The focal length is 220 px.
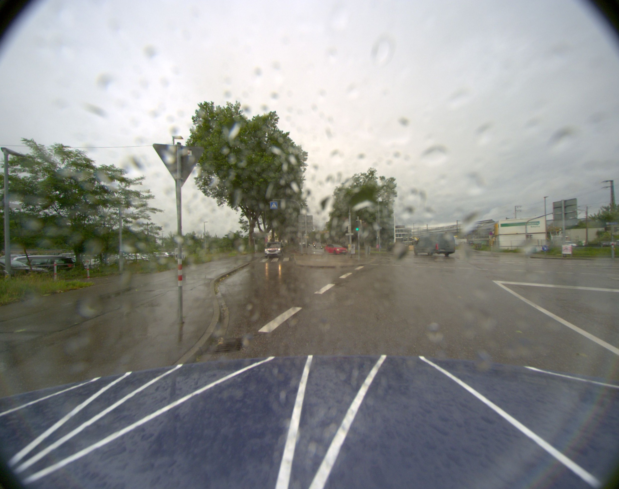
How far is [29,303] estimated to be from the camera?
18.9 feet

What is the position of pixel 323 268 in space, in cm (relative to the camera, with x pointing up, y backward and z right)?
(-128, -1299, 77)

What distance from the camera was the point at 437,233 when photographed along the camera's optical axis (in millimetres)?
23645

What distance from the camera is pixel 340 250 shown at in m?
27.9

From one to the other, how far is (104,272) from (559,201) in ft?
126

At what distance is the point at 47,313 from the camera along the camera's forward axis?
5.08m

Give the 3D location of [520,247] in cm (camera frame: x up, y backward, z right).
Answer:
(-18, -3947, 3812)

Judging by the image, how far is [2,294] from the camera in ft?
18.1

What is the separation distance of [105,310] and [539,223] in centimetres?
5599

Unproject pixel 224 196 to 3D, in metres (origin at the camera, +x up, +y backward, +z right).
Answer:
(9.32, -40.55, -16.13)

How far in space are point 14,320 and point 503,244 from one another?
56001 millimetres

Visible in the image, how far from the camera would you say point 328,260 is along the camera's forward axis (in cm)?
1889

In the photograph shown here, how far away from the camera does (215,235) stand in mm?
51047

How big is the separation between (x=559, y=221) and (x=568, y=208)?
4.68 feet

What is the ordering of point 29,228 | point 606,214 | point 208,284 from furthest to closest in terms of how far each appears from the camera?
point 606,214
point 29,228
point 208,284

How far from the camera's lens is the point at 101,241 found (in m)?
12.2

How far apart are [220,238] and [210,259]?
2969cm

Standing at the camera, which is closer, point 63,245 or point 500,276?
point 500,276

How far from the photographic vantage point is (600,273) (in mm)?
9626

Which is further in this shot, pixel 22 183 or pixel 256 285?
pixel 22 183

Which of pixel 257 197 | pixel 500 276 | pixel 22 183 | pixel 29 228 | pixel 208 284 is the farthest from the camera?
pixel 257 197

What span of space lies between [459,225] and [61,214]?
60712 millimetres

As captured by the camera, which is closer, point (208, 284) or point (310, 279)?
point (208, 284)
